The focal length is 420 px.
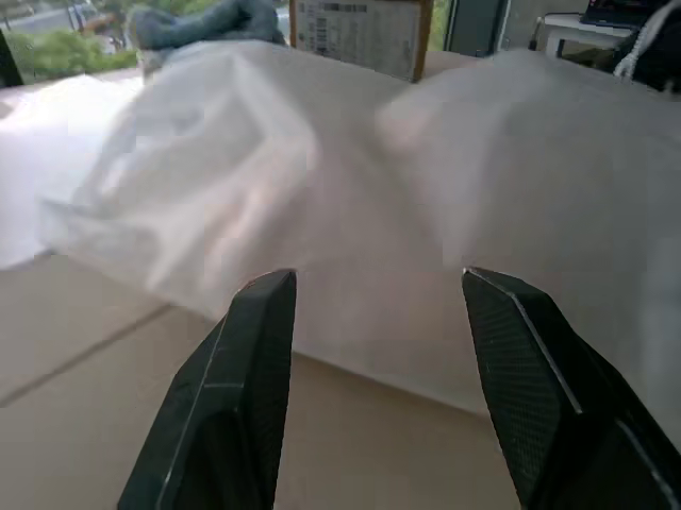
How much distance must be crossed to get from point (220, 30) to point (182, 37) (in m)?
0.028

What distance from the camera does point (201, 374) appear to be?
64 millimetres

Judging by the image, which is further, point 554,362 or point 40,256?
point 40,256

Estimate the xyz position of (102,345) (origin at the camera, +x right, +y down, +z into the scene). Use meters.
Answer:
(-0.085, 0.031, 0.149)

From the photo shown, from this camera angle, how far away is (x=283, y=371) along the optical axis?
78mm

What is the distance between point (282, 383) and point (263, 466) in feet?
0.049

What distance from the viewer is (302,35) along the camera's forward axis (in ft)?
1.307

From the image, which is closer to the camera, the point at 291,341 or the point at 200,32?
the point at 291,341

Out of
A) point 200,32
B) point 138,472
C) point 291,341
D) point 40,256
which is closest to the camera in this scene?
point 138,472

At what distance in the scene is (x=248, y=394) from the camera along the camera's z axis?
0.060 meters

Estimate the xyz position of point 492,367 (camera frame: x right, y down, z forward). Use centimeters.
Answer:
(2.9, 2.1, 8.1)

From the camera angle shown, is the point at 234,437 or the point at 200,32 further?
the point at 200,32

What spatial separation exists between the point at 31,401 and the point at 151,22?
0.275 meters

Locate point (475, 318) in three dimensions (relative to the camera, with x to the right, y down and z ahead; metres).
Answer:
(0.030, 0.013, 0.094)

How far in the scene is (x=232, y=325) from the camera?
0.233ft

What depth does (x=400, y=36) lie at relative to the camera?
38.4 cm

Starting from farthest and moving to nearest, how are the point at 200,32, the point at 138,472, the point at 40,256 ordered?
the point at 200,32, the point at 40,256, the point at 138,472

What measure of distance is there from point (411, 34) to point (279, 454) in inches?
15.70

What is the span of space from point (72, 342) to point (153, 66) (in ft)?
0.758

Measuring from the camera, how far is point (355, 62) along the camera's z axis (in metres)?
0.402

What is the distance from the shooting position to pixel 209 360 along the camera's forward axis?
65mm

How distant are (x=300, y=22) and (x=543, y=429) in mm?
420

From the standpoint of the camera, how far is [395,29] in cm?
38.0
